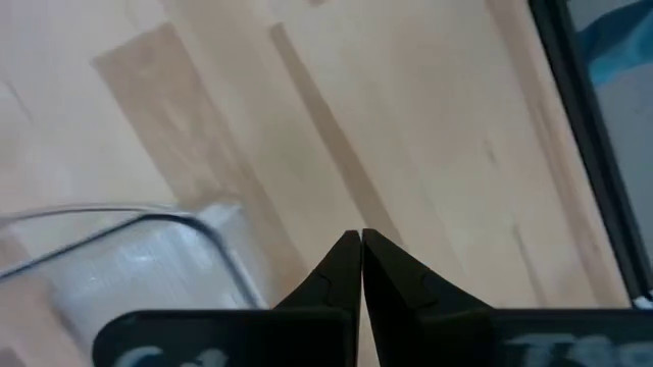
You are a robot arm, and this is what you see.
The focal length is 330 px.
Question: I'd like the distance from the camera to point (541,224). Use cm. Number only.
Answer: 22.1

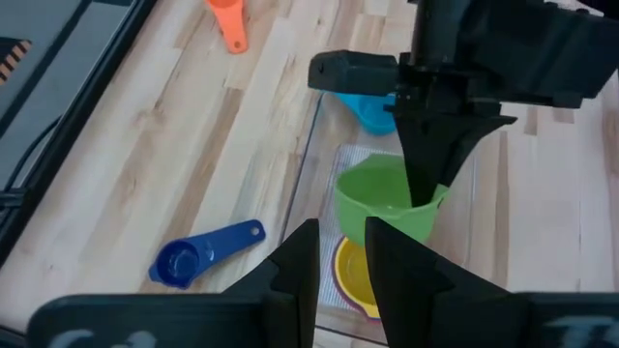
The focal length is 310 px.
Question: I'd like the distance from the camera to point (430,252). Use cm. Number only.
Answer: 7.6

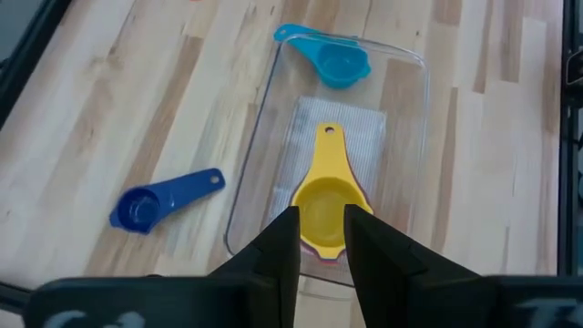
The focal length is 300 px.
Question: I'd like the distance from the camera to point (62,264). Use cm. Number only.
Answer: 35.6

